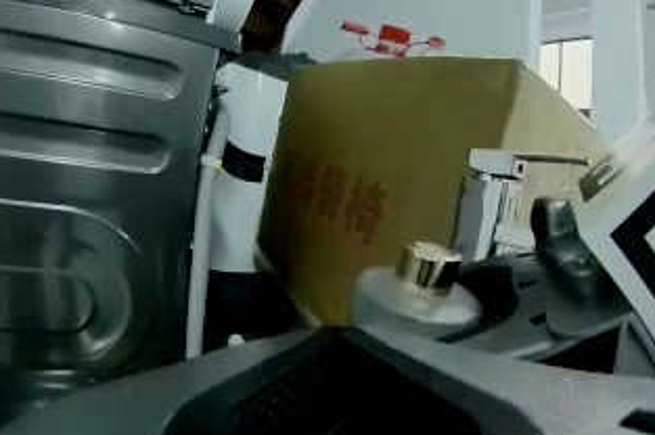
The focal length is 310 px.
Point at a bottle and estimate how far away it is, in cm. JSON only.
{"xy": [417, 295], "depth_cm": 14.5}
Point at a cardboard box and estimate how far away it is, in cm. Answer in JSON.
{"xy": [375, 143], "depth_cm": 47.0}
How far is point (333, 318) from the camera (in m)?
0.509
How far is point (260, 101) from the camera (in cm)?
104.6
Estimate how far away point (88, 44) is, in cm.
29.8
